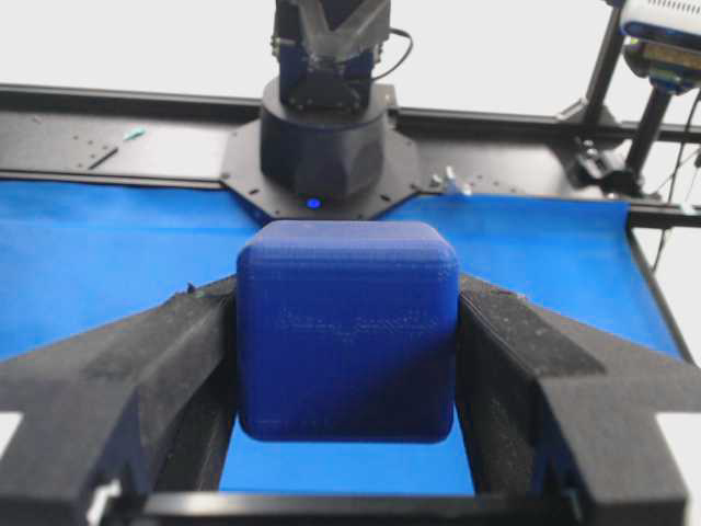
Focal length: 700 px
**Can you tell how far the spot at pixel x=566, y=252 is from the camera? Use inches.**
26 inches

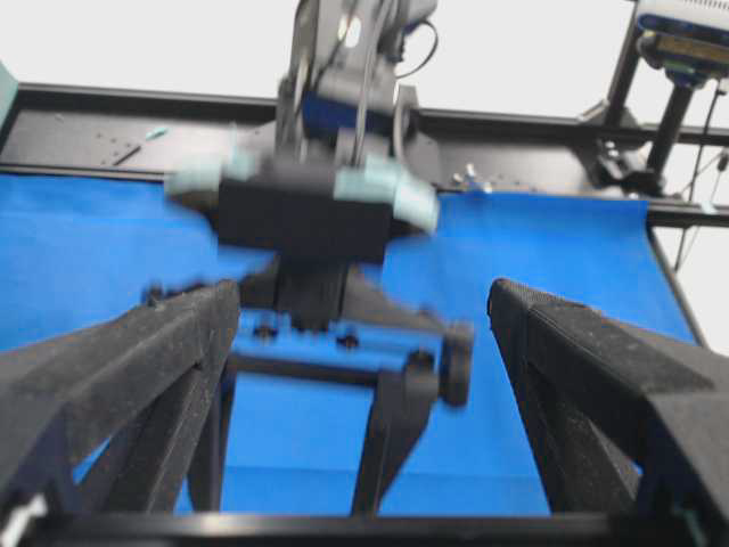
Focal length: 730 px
**Can you tell how far the spot at pixel x=115, y=91 is from the camera? Use inches.**
33 inches

